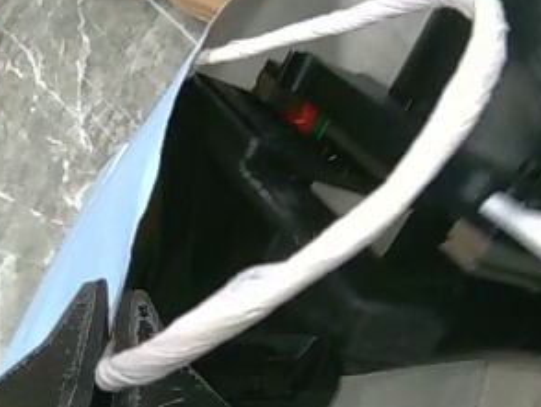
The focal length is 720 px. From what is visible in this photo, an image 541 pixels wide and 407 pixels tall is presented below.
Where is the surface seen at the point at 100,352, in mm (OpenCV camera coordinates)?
(-25, 22, 103)

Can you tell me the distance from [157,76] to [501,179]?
0.41m

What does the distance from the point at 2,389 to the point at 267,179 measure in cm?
8.7

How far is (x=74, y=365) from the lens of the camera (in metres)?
0.10

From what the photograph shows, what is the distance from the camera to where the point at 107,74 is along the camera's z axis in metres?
0.53

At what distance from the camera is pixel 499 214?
13.9cm

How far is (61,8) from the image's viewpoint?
1.821ft

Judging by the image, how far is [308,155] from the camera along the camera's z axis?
0.557 feet

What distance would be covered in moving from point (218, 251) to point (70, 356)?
0.286ft

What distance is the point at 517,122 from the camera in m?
0.16

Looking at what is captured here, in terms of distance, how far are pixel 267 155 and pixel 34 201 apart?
0.36m

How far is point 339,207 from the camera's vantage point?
17.6 cm

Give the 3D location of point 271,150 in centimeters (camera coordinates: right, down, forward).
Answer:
(0.0, -1.2, 16.3)

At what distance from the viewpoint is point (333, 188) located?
17.6 centimetres

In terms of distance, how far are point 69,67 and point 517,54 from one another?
0.43 metres

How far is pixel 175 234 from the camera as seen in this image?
0.18 m

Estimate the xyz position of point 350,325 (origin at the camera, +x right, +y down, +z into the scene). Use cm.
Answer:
(1.3, 2.1, 12.8)
